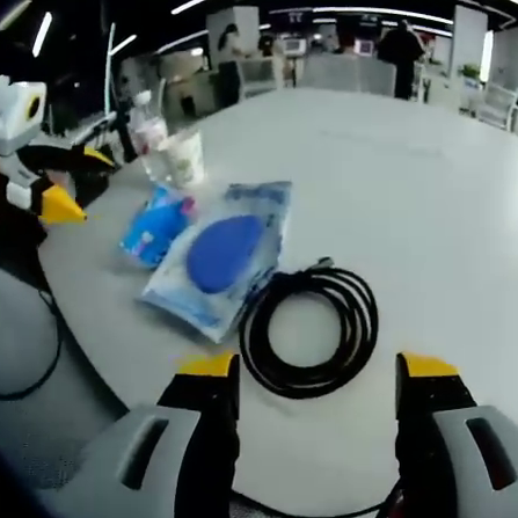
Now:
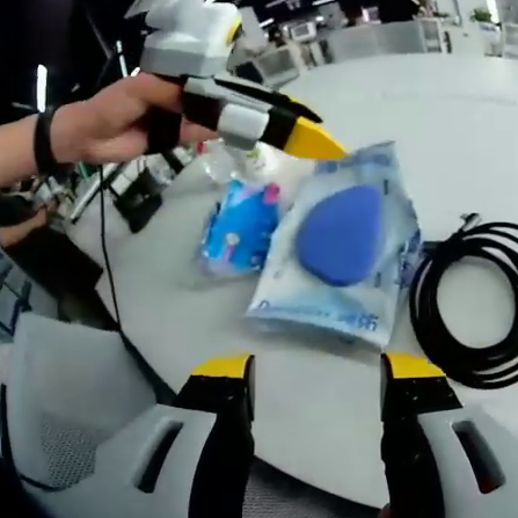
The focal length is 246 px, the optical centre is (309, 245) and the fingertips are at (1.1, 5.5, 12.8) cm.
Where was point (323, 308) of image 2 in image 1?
[188, 305]
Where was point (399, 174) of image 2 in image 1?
[286, 212]
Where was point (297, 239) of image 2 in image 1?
[190, 249]
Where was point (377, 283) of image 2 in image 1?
[230, 295]
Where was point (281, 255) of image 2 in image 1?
[174, 259]
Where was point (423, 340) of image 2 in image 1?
[250, 346]
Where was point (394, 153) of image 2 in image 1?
[289, 193]
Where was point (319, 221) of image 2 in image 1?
[208, 238]
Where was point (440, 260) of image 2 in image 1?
[281, 289]
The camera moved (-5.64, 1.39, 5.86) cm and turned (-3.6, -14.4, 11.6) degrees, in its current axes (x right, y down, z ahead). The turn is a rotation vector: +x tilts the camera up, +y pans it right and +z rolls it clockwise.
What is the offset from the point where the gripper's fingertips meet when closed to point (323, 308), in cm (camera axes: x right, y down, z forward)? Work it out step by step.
In image 1: (188, 305)
Lens distortion: too large to triangulate
Depth ≈ 16.9 cm
Right of the camera = (x − centre x) × depth / focal length = (323 − 309) × 16.9 / 246 = 1.0 cm
Down from the camera = (y − centre y) × depth / focal length = (308 − 245) × 16.9 / 246 = 4.3 cm
From the fingertips = (right, down, depth) − fingertips = (1.0, 4.3, 16.9) − (1.1, 5.5, 12.8) = (-0.1, -1.2, 4.1) cm
Between the fingers? no
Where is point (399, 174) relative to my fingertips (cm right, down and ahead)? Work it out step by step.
In image 1: (286, 212)
Lens distortion: too large to triangulate
Depth ≈ 23.2 cm
Right of the camera ≈ 9.1 cm
Down from the camera ≈ -7.3 cm
From the fingertips = (right, down, depth) − fingertips = (9.1, -7.3, 23.2) − (1.1, 5.5, 12.8) = (8.0, -12.8, 10.4) cm
Between the fingers? no
